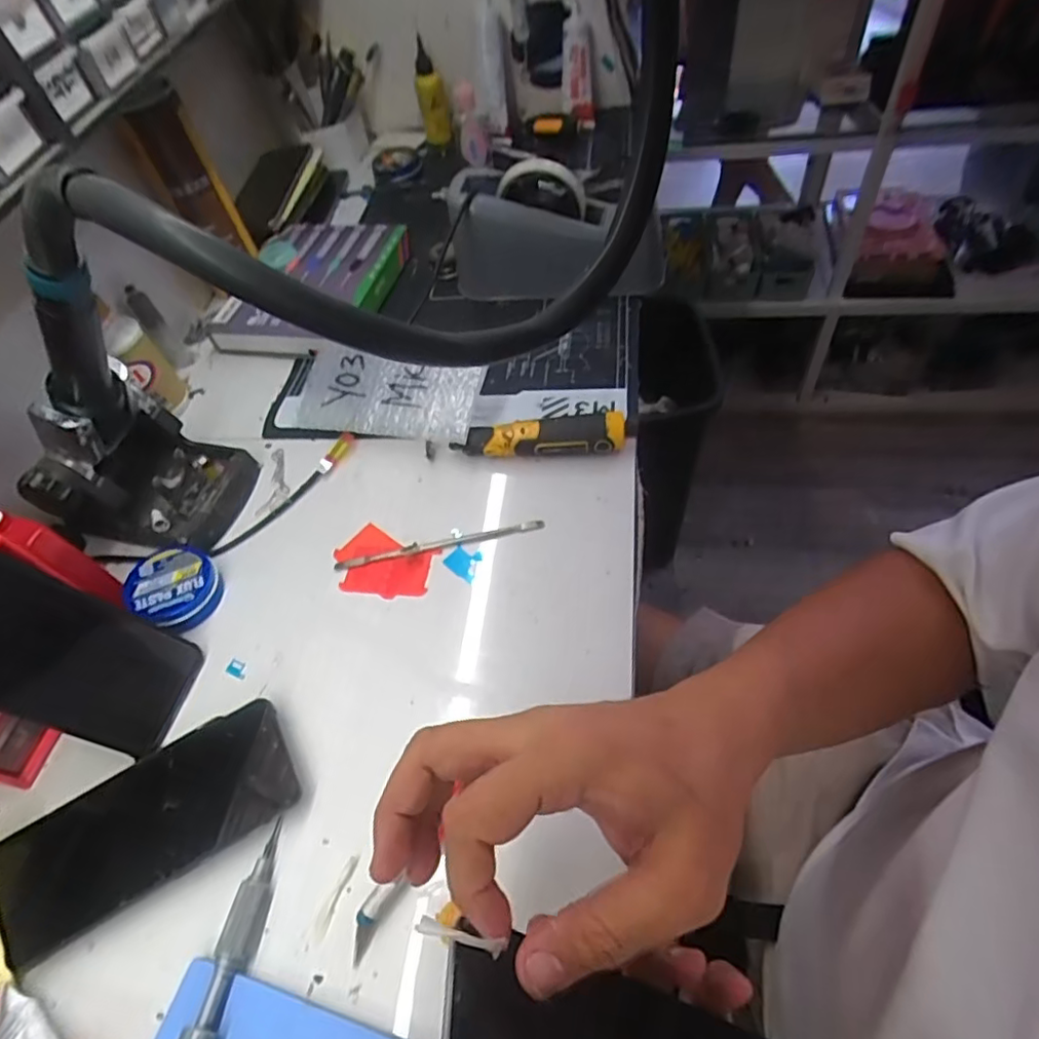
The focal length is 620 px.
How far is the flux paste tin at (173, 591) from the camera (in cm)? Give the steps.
Edges: (123, 590), (224, 590)
True span across the line of sight ≈ 7.6 cm
Span in the image = 224 − 123 = 101 px
Depth = focal length × true span / span in the image = 620 × 7.6 / 101 = 46.7 cm
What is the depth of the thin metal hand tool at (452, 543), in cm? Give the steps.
Edges: (333, 568), (545, 523)
True span across the line of sight ≈ 16.5 cm
Span in the image = √((545 − 333)² + (568 − 523)²) = 217 px
Depth = focal length × true span / span in the image = 620 × 16.5 / 217 = 47.1 cm
